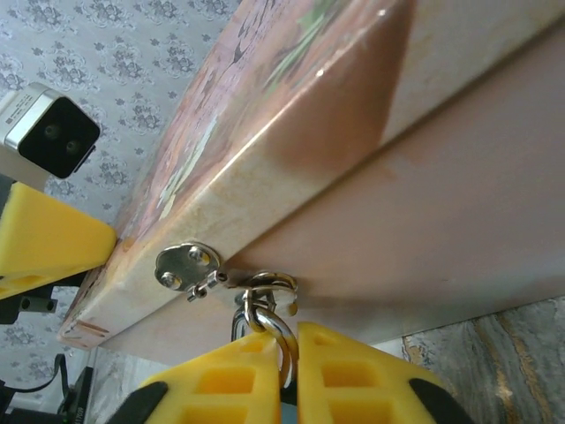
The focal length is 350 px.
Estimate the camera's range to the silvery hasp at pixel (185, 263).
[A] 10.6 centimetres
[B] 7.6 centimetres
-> [B]
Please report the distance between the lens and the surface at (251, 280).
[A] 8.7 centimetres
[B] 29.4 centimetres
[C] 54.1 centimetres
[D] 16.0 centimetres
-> [A]
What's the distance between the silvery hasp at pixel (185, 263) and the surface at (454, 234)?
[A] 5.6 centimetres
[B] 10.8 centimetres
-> [A]
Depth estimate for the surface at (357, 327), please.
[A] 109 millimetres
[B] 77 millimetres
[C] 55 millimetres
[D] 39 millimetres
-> [A]
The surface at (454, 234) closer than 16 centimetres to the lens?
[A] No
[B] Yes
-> [B]
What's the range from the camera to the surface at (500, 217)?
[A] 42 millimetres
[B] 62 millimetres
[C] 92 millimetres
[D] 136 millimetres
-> [B]
